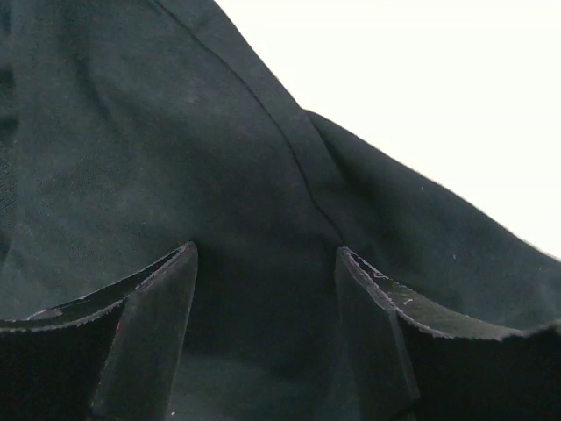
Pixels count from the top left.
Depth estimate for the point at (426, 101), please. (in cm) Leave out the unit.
15.3

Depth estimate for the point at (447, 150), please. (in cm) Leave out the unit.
15.9

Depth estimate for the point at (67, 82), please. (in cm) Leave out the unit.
13.7

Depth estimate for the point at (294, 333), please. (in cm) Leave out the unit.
16.2

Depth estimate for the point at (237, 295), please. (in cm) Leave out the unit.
15.6

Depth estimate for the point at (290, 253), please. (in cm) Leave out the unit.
15.2

